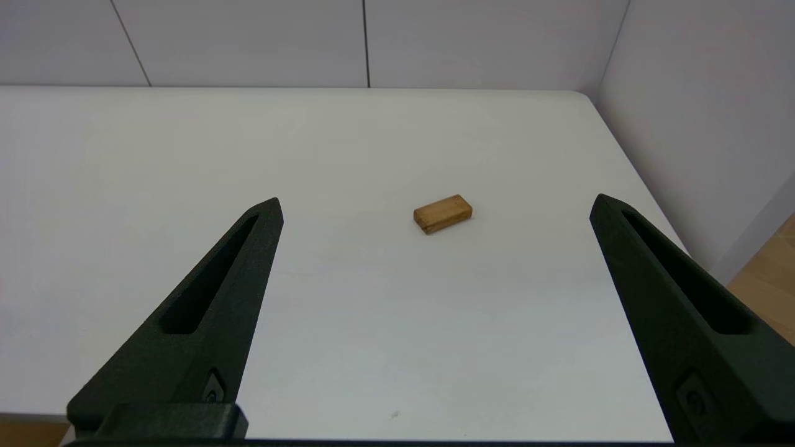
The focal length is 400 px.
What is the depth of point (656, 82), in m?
0.54
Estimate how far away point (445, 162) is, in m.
0.54
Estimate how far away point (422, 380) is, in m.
0.32
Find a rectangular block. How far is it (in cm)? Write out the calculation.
Pixel: (445, 212)
Edge pixels: (417, 223), (468, 203)
Size in the image = √((468 - 417)² + (223 - 203)²) = 55 px
Physical size ≈ 6.3 cm
Distance from the camera = focal length · physical size / size in the image = 400 · 6.3 / 55 = 45.8 cm
